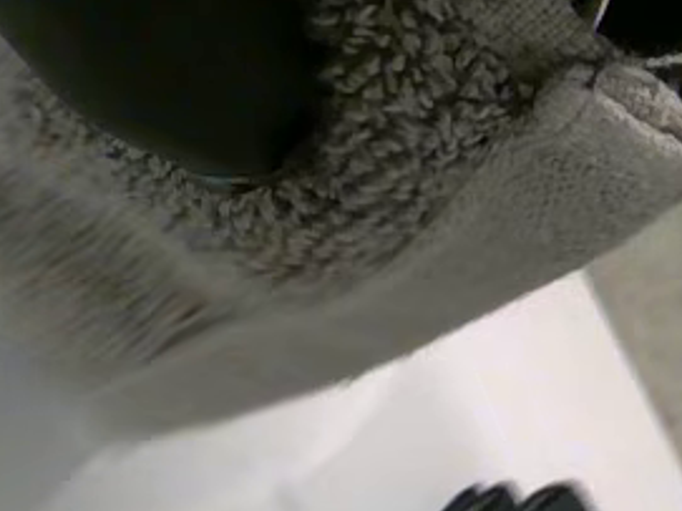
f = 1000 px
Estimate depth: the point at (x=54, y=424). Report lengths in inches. Somewhere near 14.6 inches.
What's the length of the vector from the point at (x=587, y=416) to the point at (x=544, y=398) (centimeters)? Somewhere around 5.1 centimeters.
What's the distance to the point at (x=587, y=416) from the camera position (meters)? Estimated at 0.659 meters.
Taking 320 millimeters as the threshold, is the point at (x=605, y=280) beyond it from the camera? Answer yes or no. Yes
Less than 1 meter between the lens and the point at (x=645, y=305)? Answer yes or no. Yes
